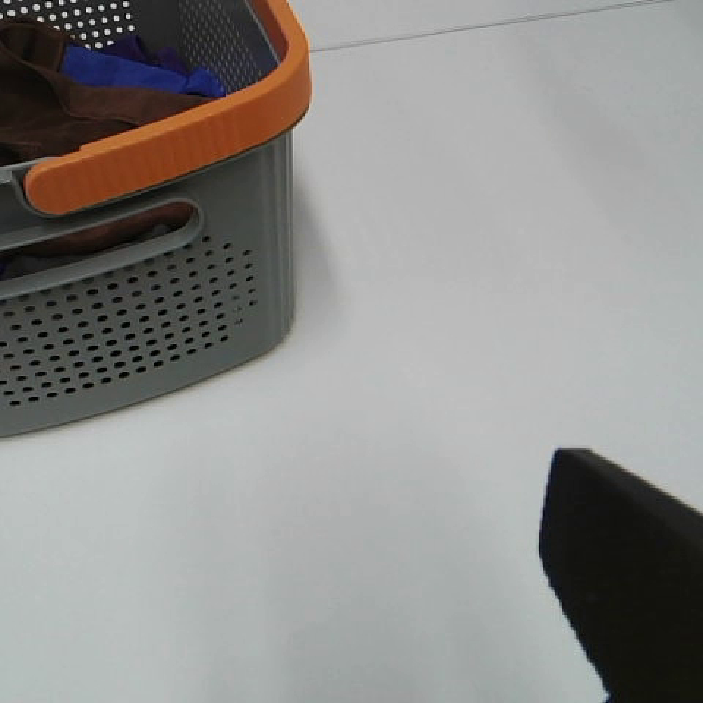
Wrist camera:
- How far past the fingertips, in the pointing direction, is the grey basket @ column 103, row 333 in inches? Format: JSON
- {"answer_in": 10}
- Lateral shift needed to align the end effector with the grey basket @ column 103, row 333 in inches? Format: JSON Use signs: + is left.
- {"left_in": 3}
